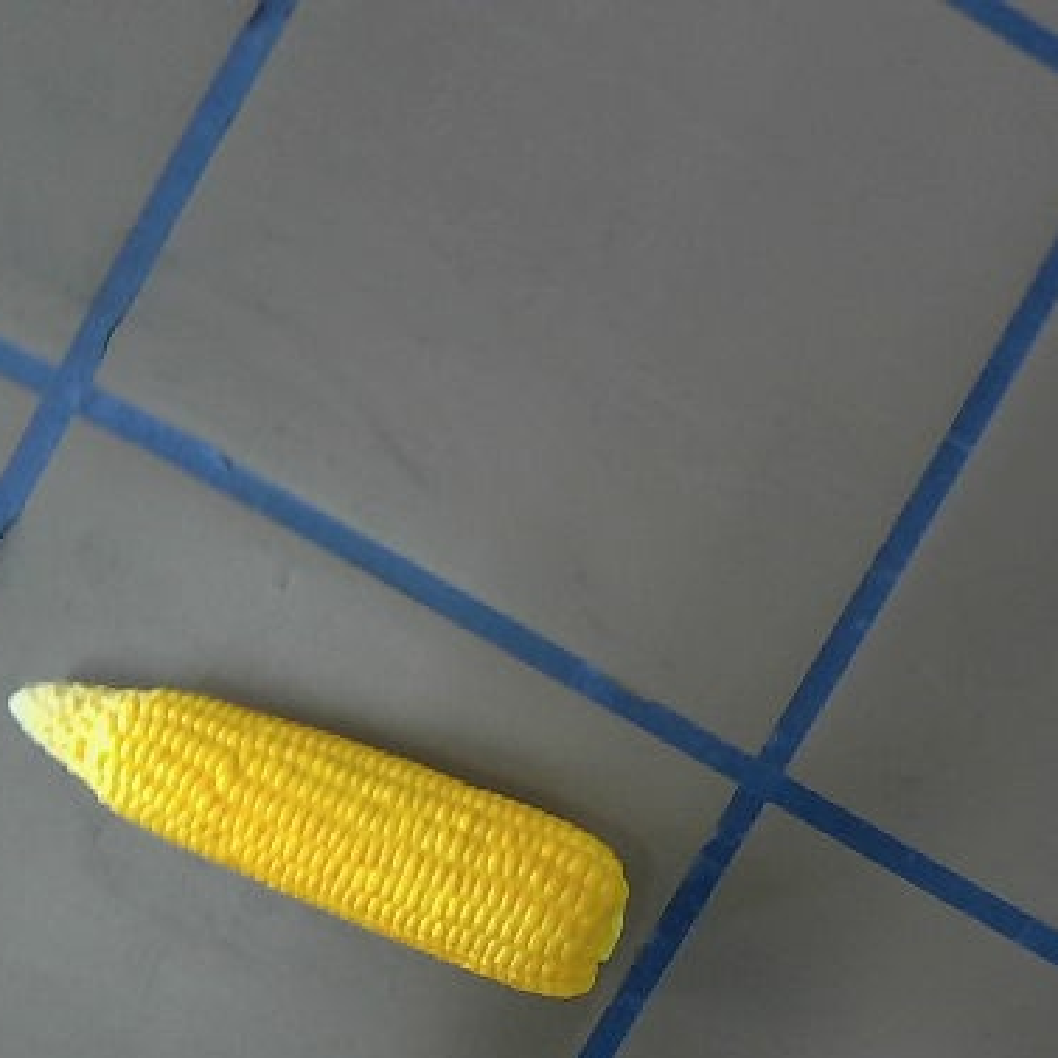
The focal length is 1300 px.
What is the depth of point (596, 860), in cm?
36.7
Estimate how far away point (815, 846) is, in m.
0.407
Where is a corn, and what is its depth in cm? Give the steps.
Position in the image: (458, 871)
Edges: (16, 695), (615, 934)
Apparent size = √((615 - 16)² + (934 - 695)²) = 645 px
Actual size ≈ 18.2 cm
Depth = focal length · actual size / apparent size = 1300 · 18.2 / 645 = 36.7 cm
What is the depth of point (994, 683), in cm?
40.5
